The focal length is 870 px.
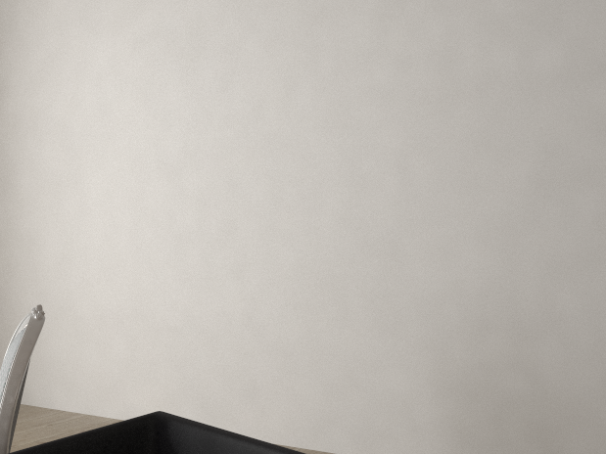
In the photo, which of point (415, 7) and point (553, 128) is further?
point (415, 7)

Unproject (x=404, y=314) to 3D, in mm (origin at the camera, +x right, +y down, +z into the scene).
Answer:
(399, 346, 3446)

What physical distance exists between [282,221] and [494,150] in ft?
3.26

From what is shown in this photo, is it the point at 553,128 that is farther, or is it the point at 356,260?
the point at 356,260

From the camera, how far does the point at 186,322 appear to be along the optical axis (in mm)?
4110

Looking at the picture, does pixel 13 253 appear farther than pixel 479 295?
Yes

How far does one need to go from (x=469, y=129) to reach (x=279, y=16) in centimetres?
102

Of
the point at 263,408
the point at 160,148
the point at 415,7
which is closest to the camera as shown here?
the point at 415,7

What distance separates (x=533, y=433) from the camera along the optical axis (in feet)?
10.4

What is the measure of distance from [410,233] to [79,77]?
206cm

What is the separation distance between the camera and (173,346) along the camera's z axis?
4163mm

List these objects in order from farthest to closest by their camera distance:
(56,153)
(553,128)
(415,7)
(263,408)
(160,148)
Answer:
1. (56,153)
2. (160,148)
3. (263,408)
4. (415,7)
5. (553,128)

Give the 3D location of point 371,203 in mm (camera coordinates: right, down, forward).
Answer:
(274, -96, 3513)

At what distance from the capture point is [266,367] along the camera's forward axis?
3.84 metres

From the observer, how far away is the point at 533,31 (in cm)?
312

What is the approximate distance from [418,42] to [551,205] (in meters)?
0.81

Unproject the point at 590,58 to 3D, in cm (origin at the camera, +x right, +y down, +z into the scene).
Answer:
(97, -57, 301)

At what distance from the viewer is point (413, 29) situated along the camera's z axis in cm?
338

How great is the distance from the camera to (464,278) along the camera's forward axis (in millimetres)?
3297

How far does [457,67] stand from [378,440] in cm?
151

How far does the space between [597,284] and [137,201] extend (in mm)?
2230

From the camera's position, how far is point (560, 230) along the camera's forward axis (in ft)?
10.1

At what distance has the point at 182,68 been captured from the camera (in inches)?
160
